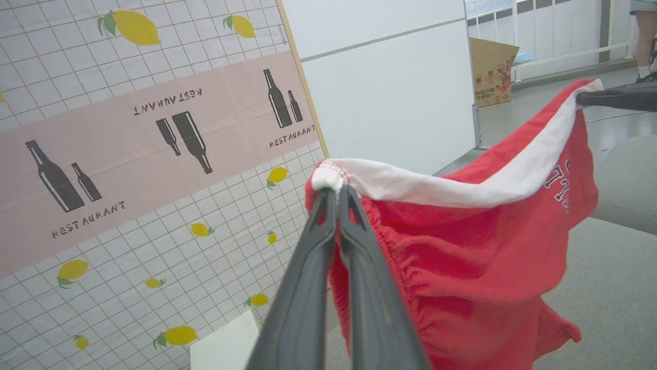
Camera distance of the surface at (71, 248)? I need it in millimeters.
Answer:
624 mm
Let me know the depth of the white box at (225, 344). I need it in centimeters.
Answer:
76.8 cm
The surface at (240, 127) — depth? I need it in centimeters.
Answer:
76.3 cm
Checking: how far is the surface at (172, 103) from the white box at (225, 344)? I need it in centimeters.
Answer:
73.9 cm
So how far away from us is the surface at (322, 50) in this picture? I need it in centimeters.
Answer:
103.1 cm
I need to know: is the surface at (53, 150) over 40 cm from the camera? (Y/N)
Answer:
Y
